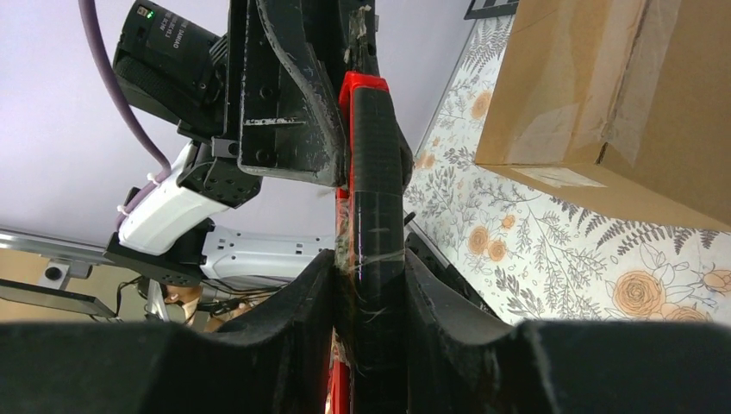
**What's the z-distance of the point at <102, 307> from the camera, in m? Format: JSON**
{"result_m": 0.697}

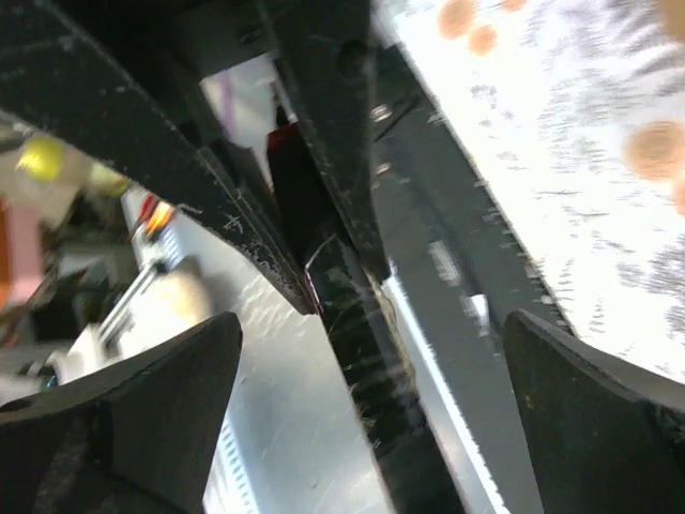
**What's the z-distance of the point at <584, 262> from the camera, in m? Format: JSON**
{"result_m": 0.335}

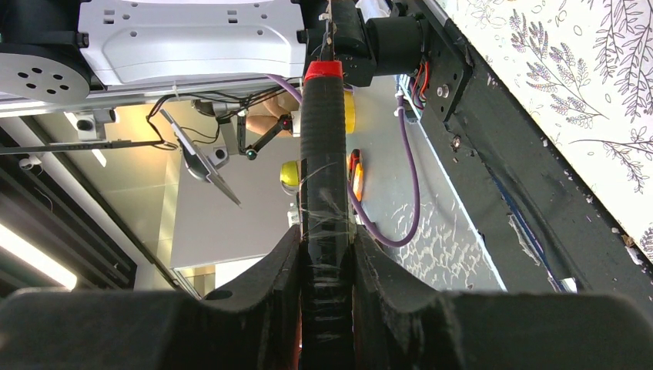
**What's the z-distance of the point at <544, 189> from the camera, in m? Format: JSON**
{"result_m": 0.245}

